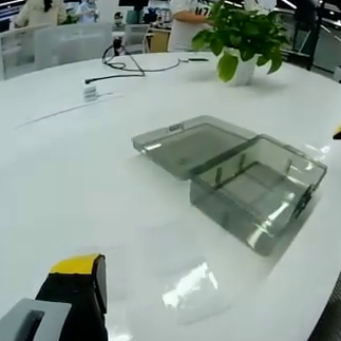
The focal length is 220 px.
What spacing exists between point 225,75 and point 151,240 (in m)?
0.62

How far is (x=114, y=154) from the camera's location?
1.129 feet

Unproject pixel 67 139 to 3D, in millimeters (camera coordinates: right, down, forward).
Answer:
(-189, -51, 373)

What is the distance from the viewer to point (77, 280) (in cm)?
8.2

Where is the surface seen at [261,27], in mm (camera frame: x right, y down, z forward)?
(267, -461, 564)

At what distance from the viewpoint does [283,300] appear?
0.532 feet

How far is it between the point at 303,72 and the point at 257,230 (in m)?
1.69

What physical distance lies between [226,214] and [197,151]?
119 mm

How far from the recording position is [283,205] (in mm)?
262

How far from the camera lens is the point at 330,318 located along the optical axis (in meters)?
0.14

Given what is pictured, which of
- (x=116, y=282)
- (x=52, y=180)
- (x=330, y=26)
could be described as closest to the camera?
(x=116, y=282)

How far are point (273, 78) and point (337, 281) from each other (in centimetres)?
99.2

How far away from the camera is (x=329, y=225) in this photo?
231mm

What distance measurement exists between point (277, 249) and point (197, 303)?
4.17 inches

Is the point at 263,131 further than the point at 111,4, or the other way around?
the point at 111,4

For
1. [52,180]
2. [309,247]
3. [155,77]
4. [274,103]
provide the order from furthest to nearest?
[155,77], [274,103], [52,180], [309,247]

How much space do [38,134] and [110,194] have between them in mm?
241

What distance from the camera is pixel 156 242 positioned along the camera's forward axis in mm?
222

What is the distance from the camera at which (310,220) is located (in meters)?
0.24

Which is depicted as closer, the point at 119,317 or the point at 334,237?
the point at 119,317

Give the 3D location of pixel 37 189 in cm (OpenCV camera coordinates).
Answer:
(-18.9, 2.8, 27.1)

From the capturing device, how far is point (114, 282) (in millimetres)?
183
